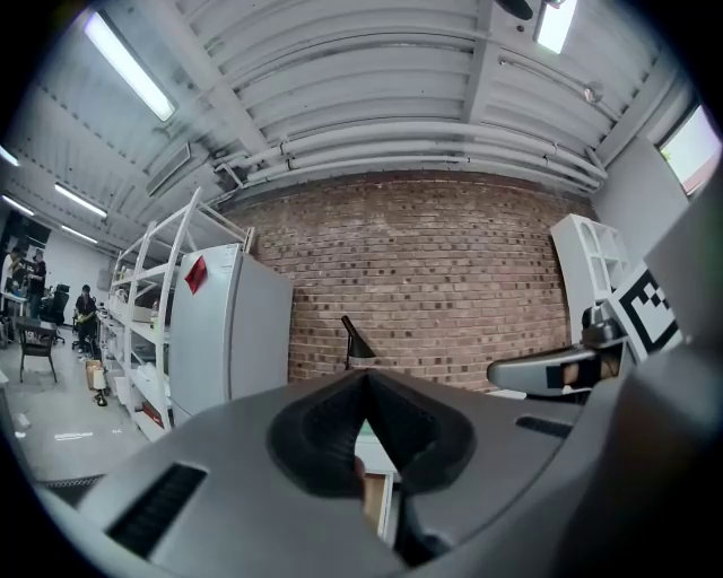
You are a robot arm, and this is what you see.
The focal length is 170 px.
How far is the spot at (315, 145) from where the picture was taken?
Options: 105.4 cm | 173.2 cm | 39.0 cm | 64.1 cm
105.4 cm
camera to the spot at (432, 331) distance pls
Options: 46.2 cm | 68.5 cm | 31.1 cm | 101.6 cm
101.6 cm
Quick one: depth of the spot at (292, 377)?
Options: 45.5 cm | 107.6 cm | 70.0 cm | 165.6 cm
107.6 cm
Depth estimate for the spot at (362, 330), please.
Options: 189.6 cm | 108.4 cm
108.4 cm
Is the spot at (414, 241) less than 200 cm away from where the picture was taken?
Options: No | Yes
Yes
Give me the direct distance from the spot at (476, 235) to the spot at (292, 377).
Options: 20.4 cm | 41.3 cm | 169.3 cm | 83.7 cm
169.3 cm
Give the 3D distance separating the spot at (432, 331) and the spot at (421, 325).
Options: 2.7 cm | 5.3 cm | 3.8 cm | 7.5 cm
7.5 cm
